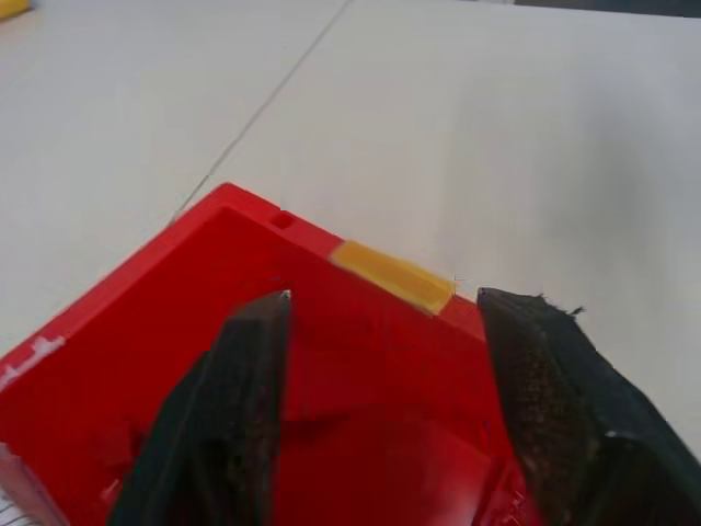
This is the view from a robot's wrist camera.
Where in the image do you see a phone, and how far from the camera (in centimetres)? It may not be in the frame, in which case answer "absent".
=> absent
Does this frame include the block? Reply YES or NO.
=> YES
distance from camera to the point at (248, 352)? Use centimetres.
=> 7.0
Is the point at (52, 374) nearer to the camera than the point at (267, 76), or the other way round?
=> point at (52, 374)
